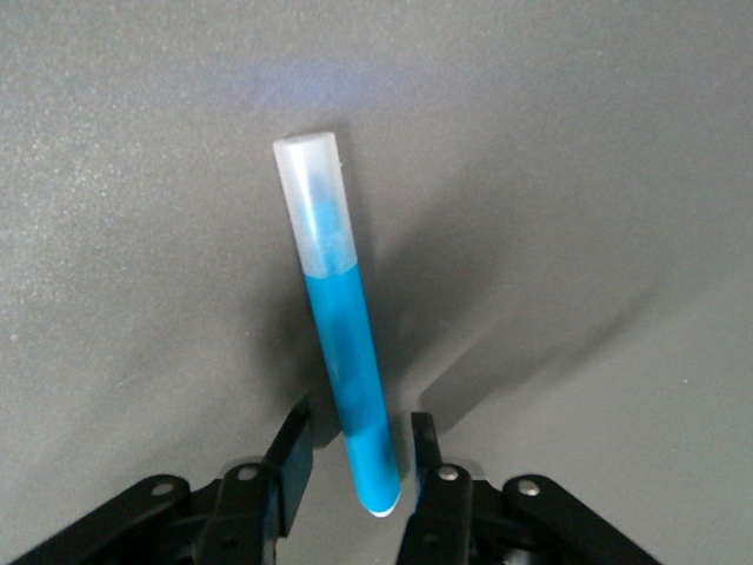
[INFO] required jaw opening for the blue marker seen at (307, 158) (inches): 0.6
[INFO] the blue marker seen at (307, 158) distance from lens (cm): 10.8
